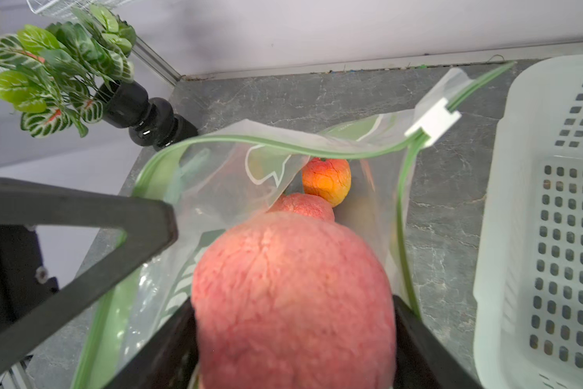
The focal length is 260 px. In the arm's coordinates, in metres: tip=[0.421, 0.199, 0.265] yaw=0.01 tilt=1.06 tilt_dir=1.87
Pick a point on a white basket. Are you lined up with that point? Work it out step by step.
White basket: at (567, 290)
Going straight down, the gripper lands at: (291, 313)
Error right in the picture ≈ 0.154 m
Error up in the picture ≈ 0.025 m
Picture right, in the arm's axes = (cos(yaw), sin(yaw)) = (cos(0.01), sin(0.01)) = (1.000, 0.010)
Picture up, in the arm's axes = (-sin(yaw), cos(yaw)) = (-0.010, 1.000)
Move = error right × picture right + error up × picture up = 0.154 × (1.000, 0.010) + 0.025 × (-0.010, 1.000) = (0.154, 0.027) m
Target = tip + move = (0.421, 0.199) + (0.154, 0.027) = (0.575, 0.226) m
Length of the move = √(0.154² + 0.027²) = 0.156 m
Lined up (within 0.02 m)? 0.156 ≥ 0.02, so no
